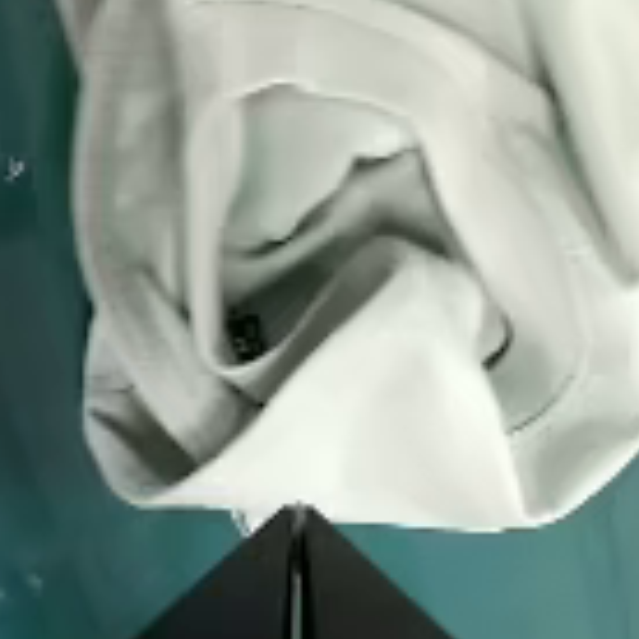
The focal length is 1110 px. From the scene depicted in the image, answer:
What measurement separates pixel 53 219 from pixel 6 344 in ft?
0.132

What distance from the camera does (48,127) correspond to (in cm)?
31.7

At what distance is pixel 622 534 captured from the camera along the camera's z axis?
1.437 ft

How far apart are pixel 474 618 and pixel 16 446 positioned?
189mm

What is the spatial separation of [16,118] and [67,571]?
5.70 inches

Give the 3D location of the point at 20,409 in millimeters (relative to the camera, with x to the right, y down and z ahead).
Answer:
(-91, 28, 337)

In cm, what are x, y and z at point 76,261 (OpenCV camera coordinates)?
(-7.2, -1.7, 33.1)

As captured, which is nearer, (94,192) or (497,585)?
(94,192)

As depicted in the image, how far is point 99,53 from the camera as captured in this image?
0.293 meters

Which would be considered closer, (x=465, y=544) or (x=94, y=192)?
(x=94, y=192)

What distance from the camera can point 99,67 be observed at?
0.293 m

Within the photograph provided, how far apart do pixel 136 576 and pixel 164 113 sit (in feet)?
0.515

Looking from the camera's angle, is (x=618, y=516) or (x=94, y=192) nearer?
(x=94, y=192)

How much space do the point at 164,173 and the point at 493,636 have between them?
0.234 metres

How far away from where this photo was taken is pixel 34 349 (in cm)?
33.3

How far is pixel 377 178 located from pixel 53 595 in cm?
17.0

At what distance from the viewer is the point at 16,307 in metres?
0.328

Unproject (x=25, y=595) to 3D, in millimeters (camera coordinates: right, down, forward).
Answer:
(-94, 89, 353)

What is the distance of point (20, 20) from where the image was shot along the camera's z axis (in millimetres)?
307

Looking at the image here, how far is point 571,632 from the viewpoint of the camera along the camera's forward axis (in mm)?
443

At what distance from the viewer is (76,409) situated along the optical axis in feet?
1.124
